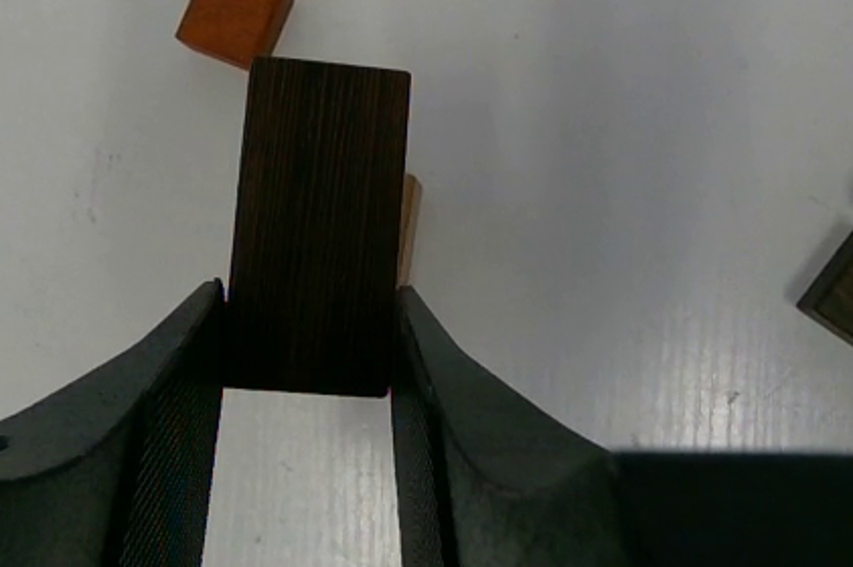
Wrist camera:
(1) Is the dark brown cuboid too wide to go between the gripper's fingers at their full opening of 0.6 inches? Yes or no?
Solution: yes
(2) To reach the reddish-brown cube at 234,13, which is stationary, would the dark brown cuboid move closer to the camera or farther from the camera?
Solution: farther
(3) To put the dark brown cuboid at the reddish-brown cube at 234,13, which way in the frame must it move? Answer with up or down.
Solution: up
